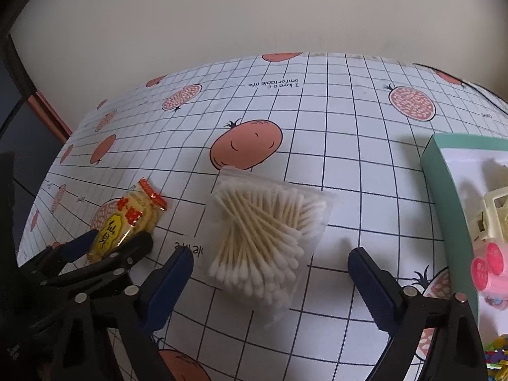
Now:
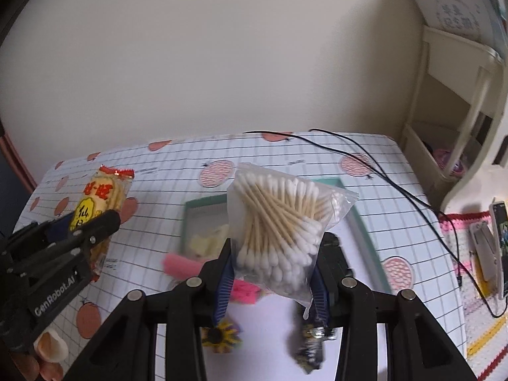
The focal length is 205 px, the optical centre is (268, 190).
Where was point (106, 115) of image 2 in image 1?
[181, 25]
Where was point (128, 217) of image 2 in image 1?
[264, 154]
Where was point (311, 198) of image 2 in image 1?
moved
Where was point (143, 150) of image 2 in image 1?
[253, 61]
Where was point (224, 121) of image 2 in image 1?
[372, 45]
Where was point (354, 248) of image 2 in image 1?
out of view
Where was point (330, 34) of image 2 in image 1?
out of view
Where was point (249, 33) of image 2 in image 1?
out of view
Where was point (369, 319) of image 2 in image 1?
on the gripper
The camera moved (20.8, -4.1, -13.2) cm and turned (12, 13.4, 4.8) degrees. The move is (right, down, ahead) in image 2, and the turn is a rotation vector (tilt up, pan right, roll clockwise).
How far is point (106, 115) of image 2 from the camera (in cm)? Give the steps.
Same point in image 1: (181, 25)
Lens distortion: too large to triangulate
Estimated depth ~ 44.7 cm
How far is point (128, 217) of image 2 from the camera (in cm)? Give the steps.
Same point in image 1: (264, 154)
Lens distortion: too large to triangulate
Estimated depth ~ 30.4 cm
